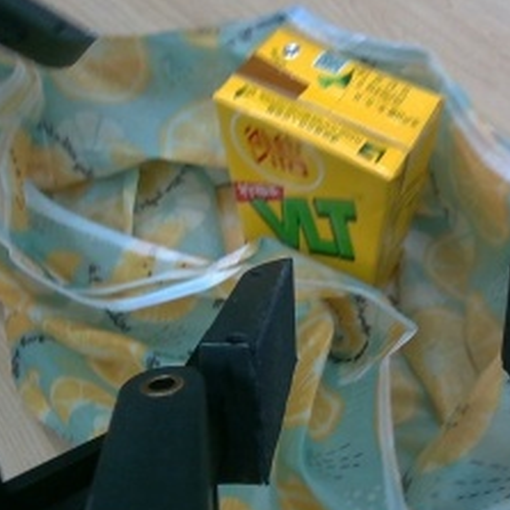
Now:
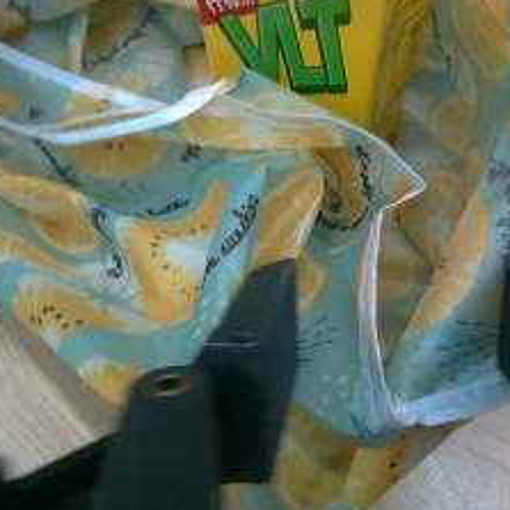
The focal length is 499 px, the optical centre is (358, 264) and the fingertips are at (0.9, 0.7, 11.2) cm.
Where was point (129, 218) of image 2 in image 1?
[173, 360]
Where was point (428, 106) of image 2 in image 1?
[426, 245]
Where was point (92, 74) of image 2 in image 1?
[141, 219]
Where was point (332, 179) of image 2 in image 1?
[335, 319]
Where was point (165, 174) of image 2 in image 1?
[200, 319]
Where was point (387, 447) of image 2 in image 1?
out of view
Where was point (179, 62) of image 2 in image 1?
[213, 204]
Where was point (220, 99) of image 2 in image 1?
[246, 262]
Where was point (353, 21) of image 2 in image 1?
[359, 221]
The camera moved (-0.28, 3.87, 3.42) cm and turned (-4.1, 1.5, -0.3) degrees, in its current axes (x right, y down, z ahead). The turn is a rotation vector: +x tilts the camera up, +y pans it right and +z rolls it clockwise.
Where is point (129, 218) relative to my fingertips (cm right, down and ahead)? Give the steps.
Same point in image 1: (173, 360)
Lens distortion: small
Without the rotation = (173, 360) rotated by (4.1, -1.5, 0.3) degrees = (160, 323)
Shift in y = 323 - 218 = 105 px
Pixels from centre = 323 - 264 = 59 px
Depth = (focal length * move down - pixels from centre * move ahead) / shift = (499 * 3.87 - 59 * 3.42) / 105 = (1931.13 - 201.78) / 105 = 1729.35 / 105 = 16.5 cm
Right of the camera = (x - centre x) * depth / focal length = (129 - 358) * 16.5 / 499 = -7.6 cm
Down from the camera = (y - centre y) * depth / focal length = (218 - 264) * 16.5 / 499 = -1.5 cm
From the fingertips = (right, down, depth) - fingertips = (-7.6, -1.5, 16.5) - (0.9, 0.7, 11.2) = (-8.5, -2.2, 5.3) cm
Would the fingertips close on that exact spot? no
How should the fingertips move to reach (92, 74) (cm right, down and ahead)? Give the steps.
Same point in image 1: (141, 219)
Lens distortion: small
Without the rotation = (141, 219) rotated by (4.1, -1.5, 0.3) degrees = (124, 181)
Shift in y = 181 - 74 = 107 px
Pixels from centre = 181 - 264 = -83 px
Depth = (focal length * move down - pixels from centre * move ahead) / shift = (499 * 3.87 - (-83) * 3.42) / 107 = (1931.13 - (-283.86)) / 107 = 2214.99 / 107 = 20.7 cm
Right of the camera = (x - centre x) * depth / focal length = (92 - 358) * 20.7 / 499 = -11.0 cm
Down from the camera = (y - centre y) * depth / focal length = (74 - 264) * 20.7 / 499 = -7.9 cm
From the fingertips = (right, down, depth) - fingertips = (-11.0, -7.9, 20.7) - (0.9, 0.7, 11.2) = (-11.9, -8.6, 9.5) cm
Would the fingertips close on that exact spot? no
